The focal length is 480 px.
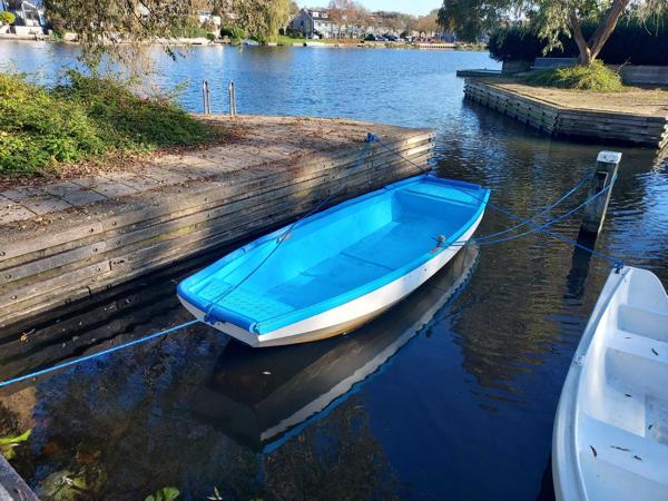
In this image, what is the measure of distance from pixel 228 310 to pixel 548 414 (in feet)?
11.9

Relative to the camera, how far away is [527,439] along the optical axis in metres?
4.84

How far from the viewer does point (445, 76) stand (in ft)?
152

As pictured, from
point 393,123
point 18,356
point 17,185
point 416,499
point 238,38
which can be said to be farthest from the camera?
point 393,123

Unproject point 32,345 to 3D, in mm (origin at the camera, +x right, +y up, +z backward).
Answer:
(-3693, -1167, -5918)

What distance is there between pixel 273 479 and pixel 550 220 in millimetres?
8781

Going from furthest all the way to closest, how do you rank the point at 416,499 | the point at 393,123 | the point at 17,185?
the point at 393,123 → the point at 17,185 → the point at 416,499

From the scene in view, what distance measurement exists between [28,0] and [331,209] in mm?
22231

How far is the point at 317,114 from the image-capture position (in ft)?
75.4

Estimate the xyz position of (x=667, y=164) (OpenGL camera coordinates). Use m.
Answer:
(10.77, 2.79, -15.59)

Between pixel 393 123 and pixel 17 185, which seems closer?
pixel 17 185

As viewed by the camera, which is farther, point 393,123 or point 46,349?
point 393,123

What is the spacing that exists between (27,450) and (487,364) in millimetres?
4980

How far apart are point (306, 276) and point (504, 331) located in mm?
2879

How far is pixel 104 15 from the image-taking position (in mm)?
10211

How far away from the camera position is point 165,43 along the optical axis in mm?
12344

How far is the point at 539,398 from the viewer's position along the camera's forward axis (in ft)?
17.8

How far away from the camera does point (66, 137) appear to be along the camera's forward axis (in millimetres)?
8977

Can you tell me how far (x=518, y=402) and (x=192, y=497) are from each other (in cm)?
350

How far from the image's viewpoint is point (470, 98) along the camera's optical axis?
30812mm

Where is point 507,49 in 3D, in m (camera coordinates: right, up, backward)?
(13.49, 15.65, -37.59)

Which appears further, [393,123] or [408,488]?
[393,123]

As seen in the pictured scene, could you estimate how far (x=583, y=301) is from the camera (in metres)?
7.56
